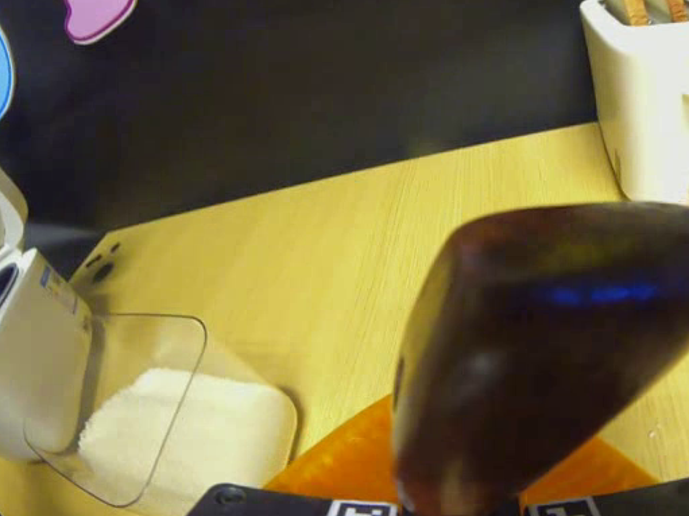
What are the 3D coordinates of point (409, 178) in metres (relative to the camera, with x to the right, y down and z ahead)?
(0.074, -0.104, 0.490)

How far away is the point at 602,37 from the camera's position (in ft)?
0.763

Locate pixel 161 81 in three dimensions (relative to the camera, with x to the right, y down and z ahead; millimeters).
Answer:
(-225, -217, 435)

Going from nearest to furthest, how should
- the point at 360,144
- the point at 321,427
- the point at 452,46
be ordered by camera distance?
the point at 321,427, the point at 452,46, the point at 360,144

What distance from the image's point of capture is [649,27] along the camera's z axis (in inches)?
7.97

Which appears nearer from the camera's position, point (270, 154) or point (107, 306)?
point (270, 154)

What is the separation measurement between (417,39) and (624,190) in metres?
0.256

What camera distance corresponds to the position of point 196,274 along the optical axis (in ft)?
1.804

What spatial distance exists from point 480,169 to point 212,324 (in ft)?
1.145

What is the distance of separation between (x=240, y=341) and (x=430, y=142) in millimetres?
331

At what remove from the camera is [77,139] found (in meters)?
0.534

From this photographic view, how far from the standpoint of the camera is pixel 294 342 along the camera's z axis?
0.375 meters

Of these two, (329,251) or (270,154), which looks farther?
(270,154)

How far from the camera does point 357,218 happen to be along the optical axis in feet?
1.556

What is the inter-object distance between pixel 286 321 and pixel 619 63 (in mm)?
365

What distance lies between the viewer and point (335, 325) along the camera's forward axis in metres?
0.369

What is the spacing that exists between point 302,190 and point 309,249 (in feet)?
0.474

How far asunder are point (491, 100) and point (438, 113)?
0.062 metres

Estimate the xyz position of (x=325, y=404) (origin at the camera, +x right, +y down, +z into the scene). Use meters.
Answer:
(-0.019, 0.124, 0.309)

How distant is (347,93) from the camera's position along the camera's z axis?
0.440m

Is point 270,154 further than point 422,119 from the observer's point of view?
Yes

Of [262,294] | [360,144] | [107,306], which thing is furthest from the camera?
[107,306]

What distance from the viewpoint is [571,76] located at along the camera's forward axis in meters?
0.374
